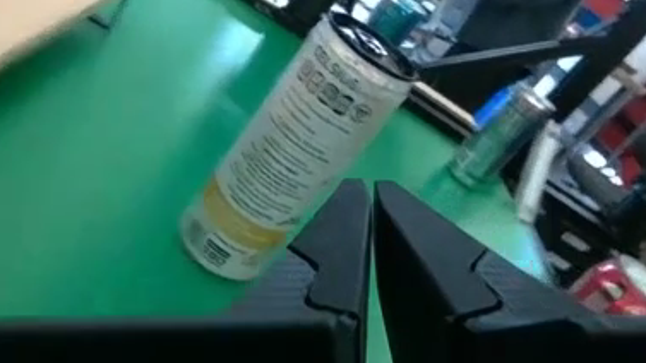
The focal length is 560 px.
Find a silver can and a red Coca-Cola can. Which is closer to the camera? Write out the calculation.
Silver can: at (490, 146), depth ≈ 70.7 cm
Red Coca-Cola can: at (619, 288), depth ≈ 36.8 cm
Comparison: 36.8 < 70.7
Closer to the camera: red Coca-Cola can
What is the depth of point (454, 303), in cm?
6.1
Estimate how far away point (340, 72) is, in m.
0.266
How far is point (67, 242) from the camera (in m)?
0.286
